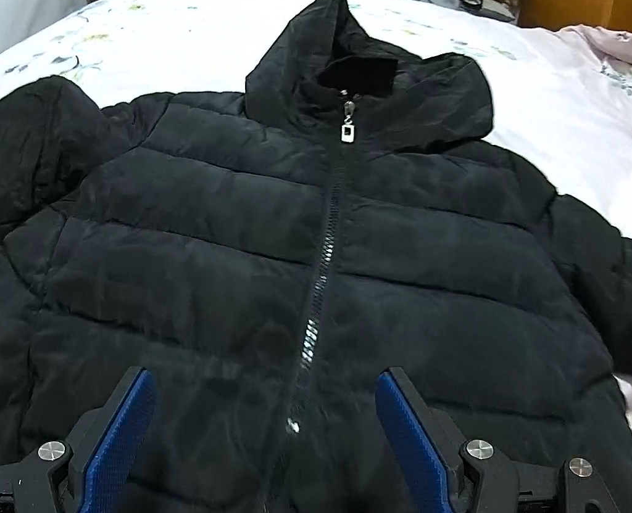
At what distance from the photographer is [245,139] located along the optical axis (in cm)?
29.9

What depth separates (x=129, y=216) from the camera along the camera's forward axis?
229 mm

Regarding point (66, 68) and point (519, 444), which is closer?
point (519, 444)

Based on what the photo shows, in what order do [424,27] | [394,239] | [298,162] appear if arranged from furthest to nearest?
[424,27] → [298,162] → [394,239]

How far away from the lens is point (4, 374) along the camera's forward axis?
14.6 centimetres

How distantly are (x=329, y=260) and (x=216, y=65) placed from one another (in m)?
0.367

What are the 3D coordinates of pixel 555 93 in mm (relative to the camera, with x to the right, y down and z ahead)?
(458, -304, 559)

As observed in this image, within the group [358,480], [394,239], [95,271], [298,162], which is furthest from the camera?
[298,162]

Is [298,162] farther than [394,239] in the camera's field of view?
Yes

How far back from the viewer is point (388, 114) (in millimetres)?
334

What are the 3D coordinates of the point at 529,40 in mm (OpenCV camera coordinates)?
(621, -603, 817)

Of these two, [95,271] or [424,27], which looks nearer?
[95,271]

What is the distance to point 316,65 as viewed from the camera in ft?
1.174

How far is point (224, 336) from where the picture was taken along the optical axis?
0.189m

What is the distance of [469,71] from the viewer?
0.350 meters

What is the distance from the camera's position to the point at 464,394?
17.8cm

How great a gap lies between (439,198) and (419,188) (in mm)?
17

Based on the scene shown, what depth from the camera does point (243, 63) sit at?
1.501 ft

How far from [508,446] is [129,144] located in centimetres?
33.6

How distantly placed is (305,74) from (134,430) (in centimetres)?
35.0

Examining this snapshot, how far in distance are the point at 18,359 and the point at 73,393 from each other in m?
0.044

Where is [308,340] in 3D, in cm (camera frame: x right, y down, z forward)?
(-0.3, 4.3, 19.5)

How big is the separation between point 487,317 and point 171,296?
0.607 feet
